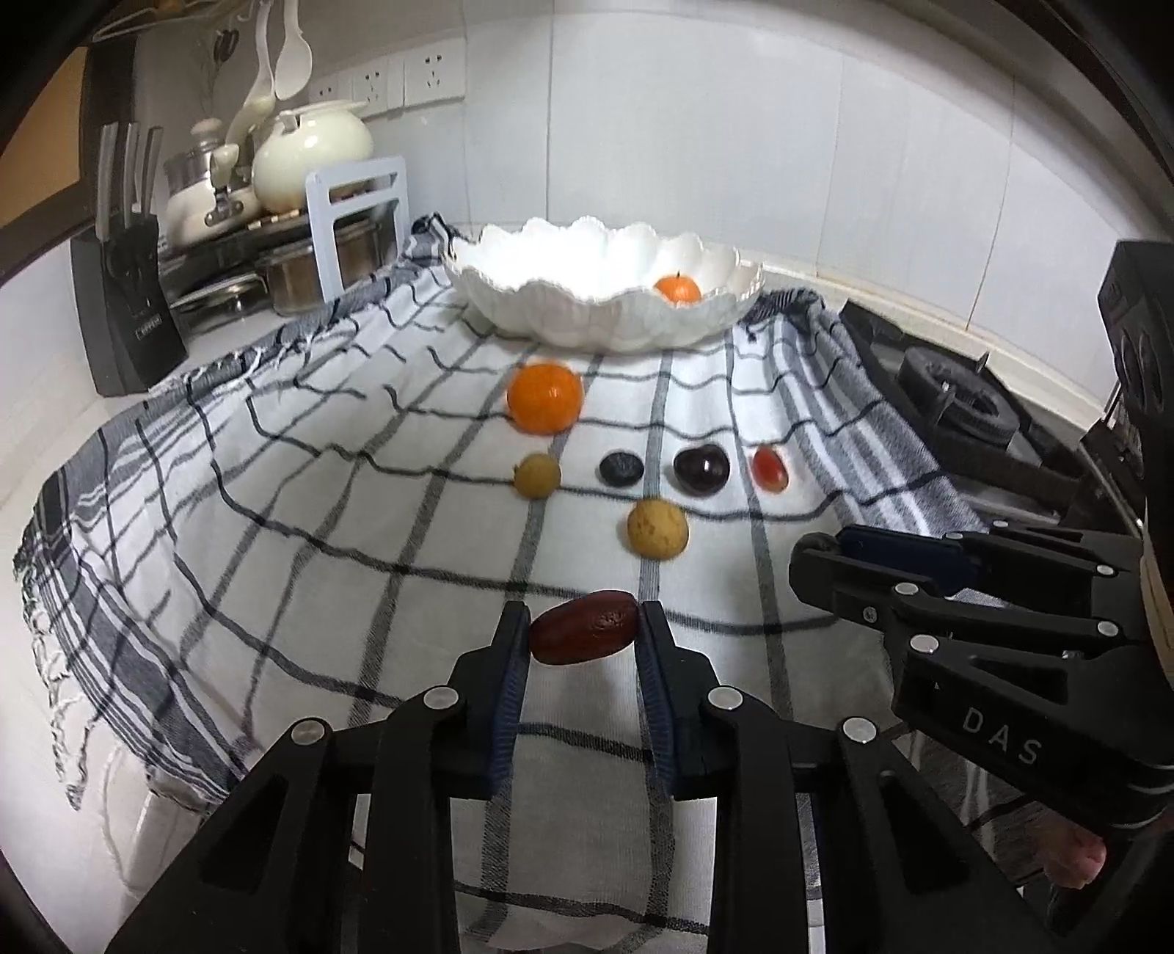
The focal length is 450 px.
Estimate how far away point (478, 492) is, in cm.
22.3
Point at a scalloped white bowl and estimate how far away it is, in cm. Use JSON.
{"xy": [580, 306], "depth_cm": 27.2}
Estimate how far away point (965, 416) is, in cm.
23.2
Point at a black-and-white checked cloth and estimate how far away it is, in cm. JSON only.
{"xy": [295, 534], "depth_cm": 19.5}
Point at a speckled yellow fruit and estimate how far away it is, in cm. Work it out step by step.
Location: (658, 528)
Edges: (657, 497), (657, 559)
Size in the image = 559 - 497 = 62 px
Real size: about 2.6 cm
Depth = focal length * real size / size in the image = 450 * 2.6 / 62 = 18.9 cm
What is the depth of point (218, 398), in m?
0.298
